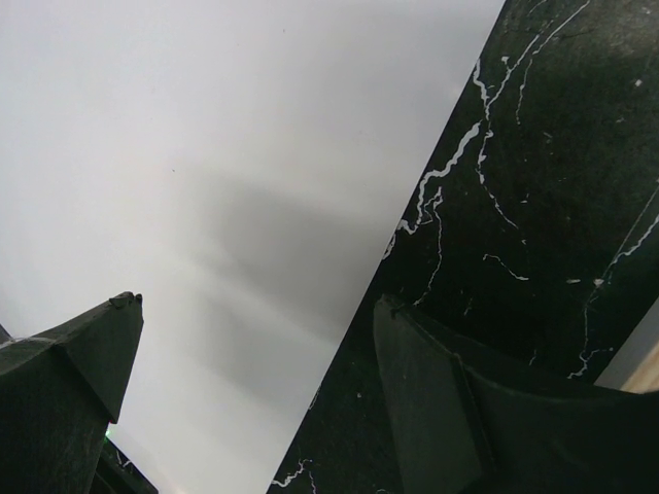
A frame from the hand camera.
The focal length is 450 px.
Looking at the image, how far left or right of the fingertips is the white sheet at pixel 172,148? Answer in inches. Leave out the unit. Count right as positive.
-1.4
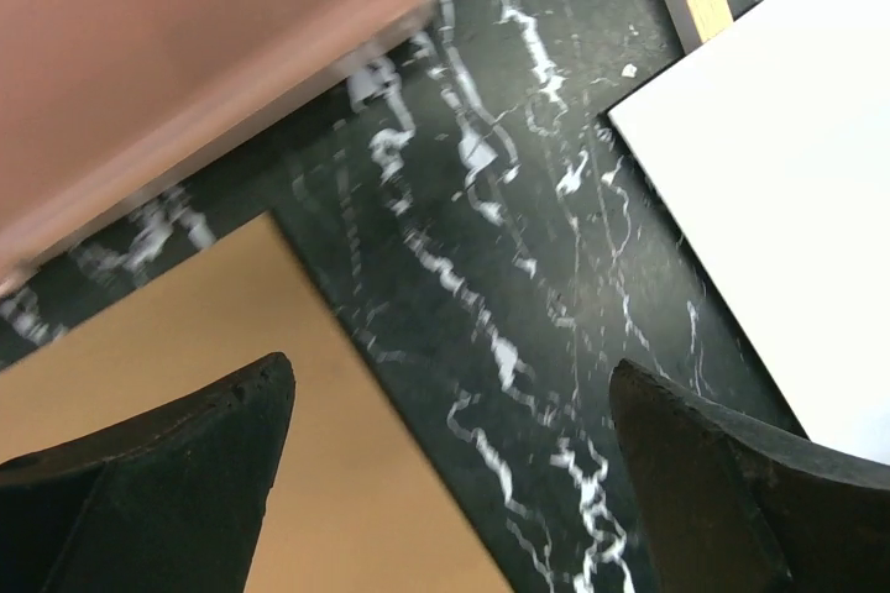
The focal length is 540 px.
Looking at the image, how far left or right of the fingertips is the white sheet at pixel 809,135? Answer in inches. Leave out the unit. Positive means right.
6.7
